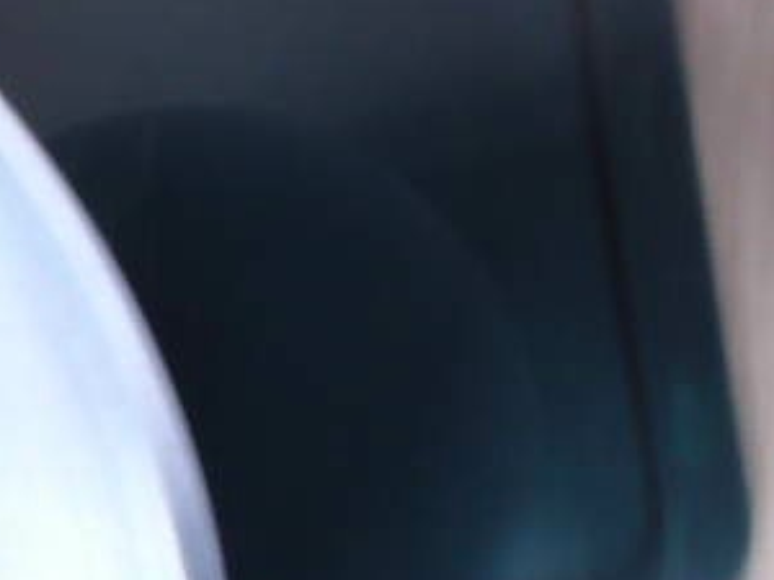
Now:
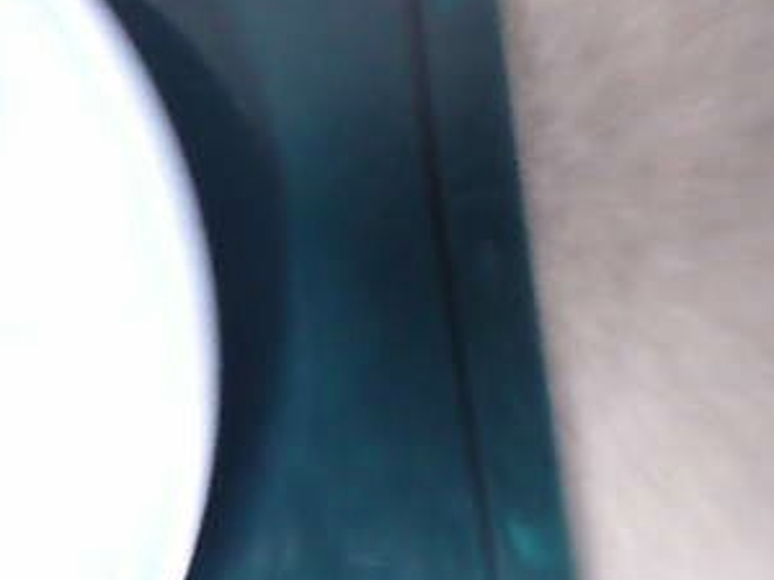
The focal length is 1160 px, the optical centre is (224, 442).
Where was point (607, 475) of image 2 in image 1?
out of view
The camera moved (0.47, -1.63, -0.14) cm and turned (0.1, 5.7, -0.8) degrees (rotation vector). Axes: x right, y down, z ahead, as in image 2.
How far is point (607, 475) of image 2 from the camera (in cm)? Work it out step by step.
In image 1: out of view, so can't triangulate
Estimated depth ≈ 18.4 cm
